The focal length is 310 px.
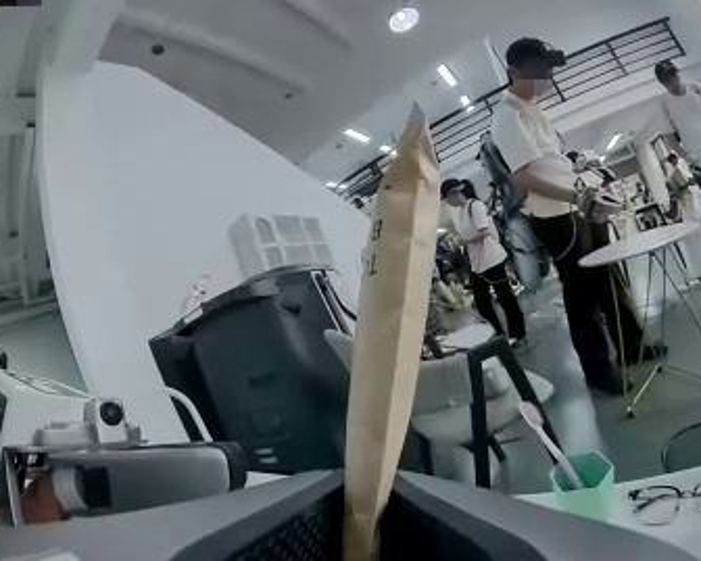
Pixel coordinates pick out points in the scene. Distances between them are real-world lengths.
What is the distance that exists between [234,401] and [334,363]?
16.08 inches

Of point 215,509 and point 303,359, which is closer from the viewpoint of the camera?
point 215,509

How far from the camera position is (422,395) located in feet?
2.168

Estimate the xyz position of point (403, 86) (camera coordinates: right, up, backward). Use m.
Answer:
(0.935, 3.606, -5.384)

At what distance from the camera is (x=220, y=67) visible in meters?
4.474

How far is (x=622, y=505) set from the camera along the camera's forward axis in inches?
9.05

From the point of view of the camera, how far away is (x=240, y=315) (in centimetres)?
104.6

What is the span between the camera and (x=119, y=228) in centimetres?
184.0

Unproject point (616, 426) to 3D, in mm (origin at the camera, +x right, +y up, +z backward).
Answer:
(1035, -543, -902)

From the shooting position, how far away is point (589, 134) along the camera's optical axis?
4.115m

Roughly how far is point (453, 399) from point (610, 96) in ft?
18.485

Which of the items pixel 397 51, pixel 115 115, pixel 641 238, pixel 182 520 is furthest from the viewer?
pixel 397 51

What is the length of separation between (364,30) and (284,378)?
559.5cm

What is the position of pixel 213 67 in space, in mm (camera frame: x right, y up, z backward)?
(-2186, 3435, -4440)

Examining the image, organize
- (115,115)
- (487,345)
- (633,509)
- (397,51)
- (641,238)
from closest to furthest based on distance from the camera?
(633,509) → (487,345) → (641,238) → (115,115) → (397,51)

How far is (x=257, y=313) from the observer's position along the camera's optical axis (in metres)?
1.020

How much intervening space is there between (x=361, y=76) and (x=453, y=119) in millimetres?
1837

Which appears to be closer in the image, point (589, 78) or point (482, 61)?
point (589, 78)

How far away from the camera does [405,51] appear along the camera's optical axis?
4857 mm

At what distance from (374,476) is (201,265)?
2.490 meters

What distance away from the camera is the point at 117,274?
104.6 cm

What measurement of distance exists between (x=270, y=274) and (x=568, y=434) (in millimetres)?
1342
